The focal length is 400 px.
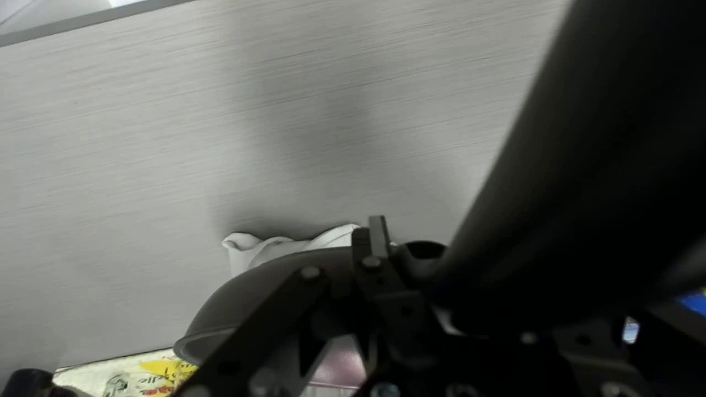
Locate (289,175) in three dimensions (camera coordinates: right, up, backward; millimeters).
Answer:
(-74, 28, -475)

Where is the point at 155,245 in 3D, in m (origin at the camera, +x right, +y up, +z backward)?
(-0.259, -0.062, -0.534)

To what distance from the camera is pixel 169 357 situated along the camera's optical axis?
0.711 meters

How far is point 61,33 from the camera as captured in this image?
1.144 feet

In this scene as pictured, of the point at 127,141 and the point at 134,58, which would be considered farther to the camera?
the point at 127,141

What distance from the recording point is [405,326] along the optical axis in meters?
0.092

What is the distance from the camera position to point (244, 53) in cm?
37.3

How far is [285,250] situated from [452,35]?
1.037 ft

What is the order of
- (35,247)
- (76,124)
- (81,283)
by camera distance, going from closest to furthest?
1. (76,124)
2. (35,247)
3. (81,283)

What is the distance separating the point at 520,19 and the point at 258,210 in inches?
13.96

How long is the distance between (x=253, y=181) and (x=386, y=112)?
175 mm

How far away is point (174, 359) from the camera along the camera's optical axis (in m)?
0.705

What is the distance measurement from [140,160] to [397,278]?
0.411 meters

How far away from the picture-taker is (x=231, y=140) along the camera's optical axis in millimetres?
435

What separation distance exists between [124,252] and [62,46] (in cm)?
27.9

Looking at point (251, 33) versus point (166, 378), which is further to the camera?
point (166, 378)

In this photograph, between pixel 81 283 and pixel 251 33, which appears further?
pixel 81 283

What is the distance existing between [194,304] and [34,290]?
0.213m

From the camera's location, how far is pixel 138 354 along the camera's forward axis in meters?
0.723

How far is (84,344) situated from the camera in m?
0.676

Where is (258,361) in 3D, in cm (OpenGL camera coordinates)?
(-2.0, -3.5, -8.6)

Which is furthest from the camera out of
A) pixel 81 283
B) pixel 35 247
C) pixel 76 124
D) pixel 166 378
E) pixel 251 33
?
pixel 166 378

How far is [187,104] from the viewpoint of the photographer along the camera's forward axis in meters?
0.403
